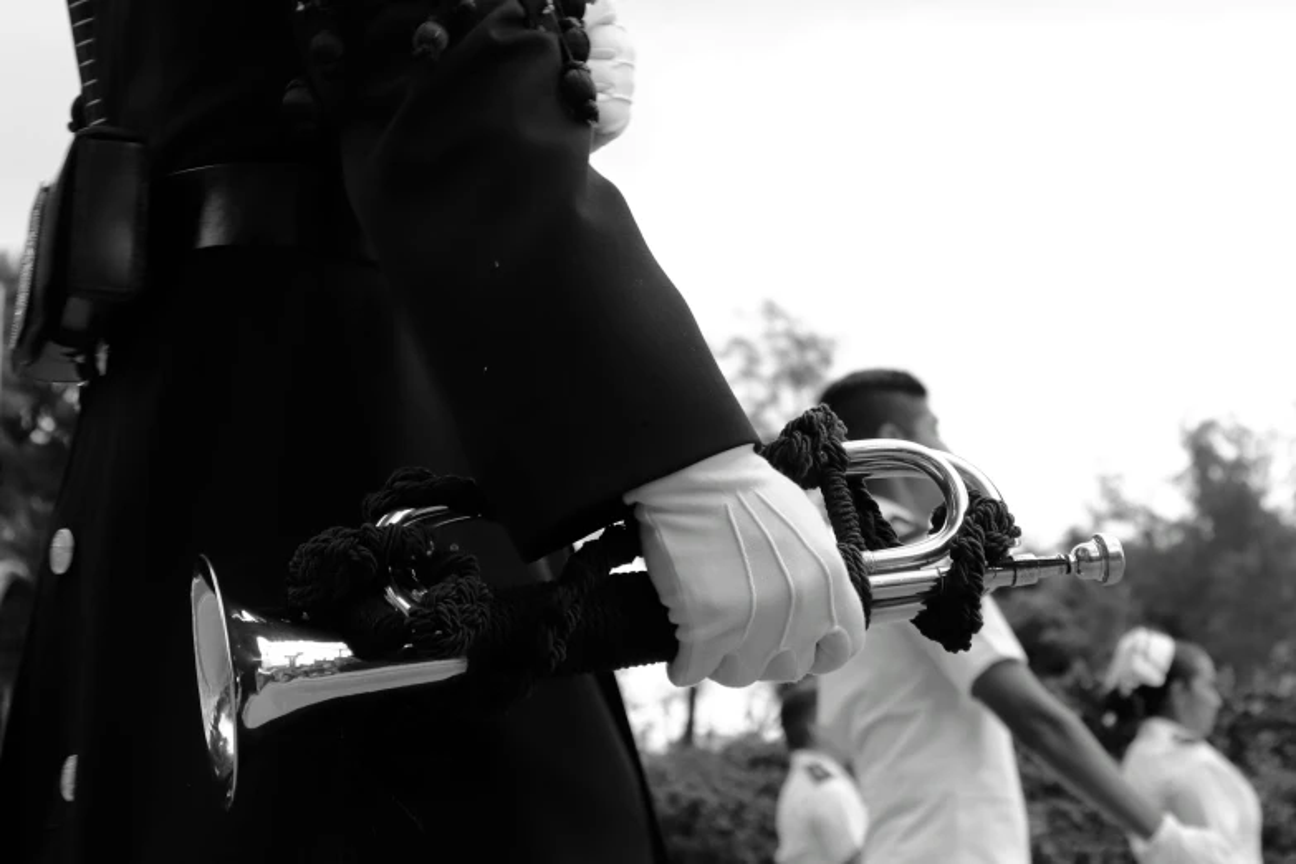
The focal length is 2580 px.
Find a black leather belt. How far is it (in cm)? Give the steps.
Pixel: (257, 209)
Edges: (154, 202), (355, 217)
Span in pixels = sqrt((355 - 154)^2 + (217 - 202)^2) = 202 px
Real span ≈ 12.2 cm
Distance from the camera = focal length * real span / span in pixels = 2580 * 12.2 / 202 = 155.8 cm
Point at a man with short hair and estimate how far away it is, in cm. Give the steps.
Pixel: (959, 704)
Edges: (826, 393), (1025, 863)
Span in pixels = sqrt((1025 - 826)^2 + (863 - 393)^2) = 510 px
Real span ≈ 66.6 cm
Distance from the camera = focal length * real span / span in pixels = 2580 * 66.6 / 510 = 336.9 cm
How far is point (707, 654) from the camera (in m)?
1.37
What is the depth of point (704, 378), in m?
1.41
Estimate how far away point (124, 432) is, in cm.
153.6
